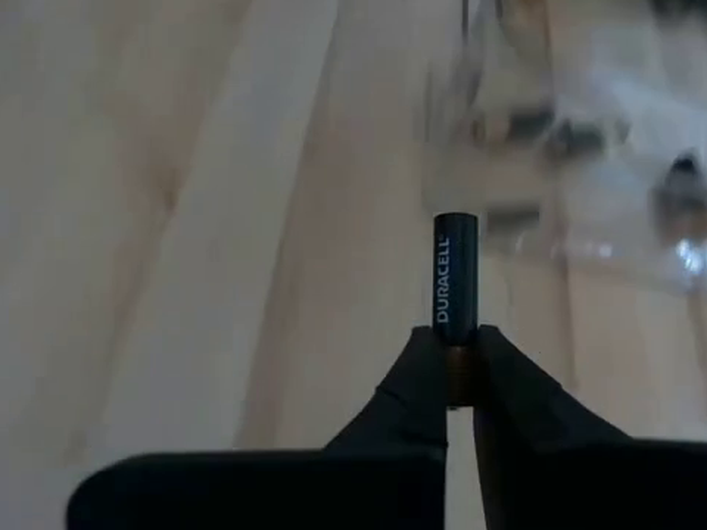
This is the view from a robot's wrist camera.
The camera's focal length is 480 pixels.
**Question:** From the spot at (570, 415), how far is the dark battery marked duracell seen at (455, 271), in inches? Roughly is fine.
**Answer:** 2 inches

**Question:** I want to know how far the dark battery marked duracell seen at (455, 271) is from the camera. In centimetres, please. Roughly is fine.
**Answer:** 10 centimetres

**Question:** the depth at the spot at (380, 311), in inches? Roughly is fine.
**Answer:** 8 inches

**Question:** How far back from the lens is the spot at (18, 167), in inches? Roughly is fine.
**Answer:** 8 inches

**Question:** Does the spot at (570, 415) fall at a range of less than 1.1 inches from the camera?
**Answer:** no

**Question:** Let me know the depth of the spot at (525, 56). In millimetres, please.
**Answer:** 292 millimetres

